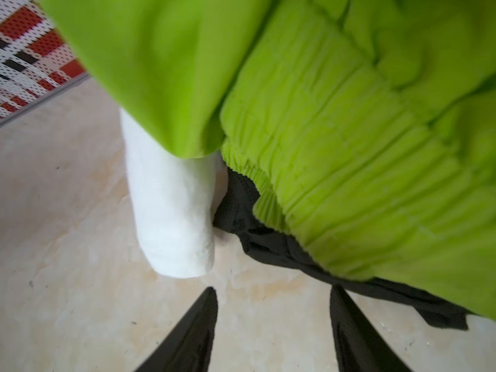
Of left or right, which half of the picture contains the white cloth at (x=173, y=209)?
left

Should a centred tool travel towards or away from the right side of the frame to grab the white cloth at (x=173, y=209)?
away from

